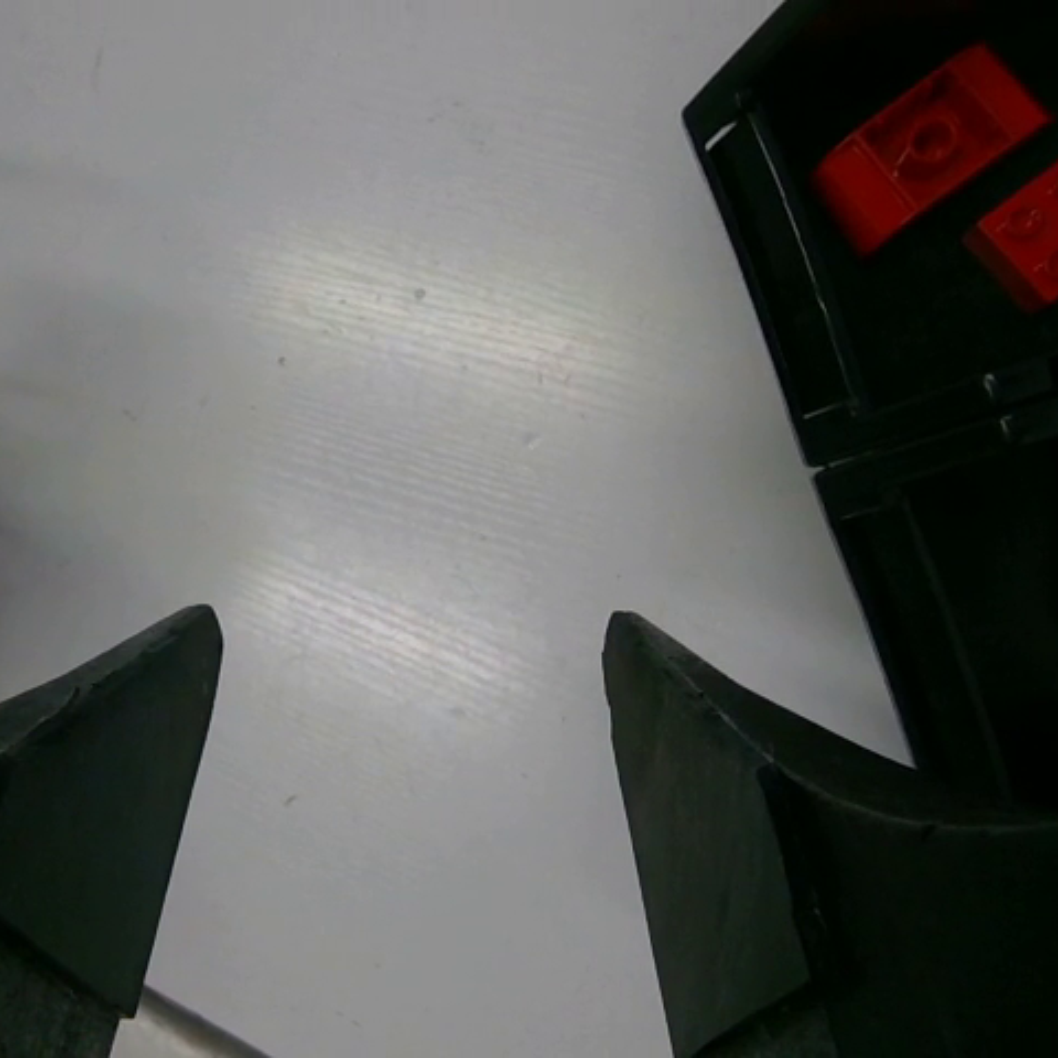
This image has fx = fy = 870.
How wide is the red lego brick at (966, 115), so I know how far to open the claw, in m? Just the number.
0.03

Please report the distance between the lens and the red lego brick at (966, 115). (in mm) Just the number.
251

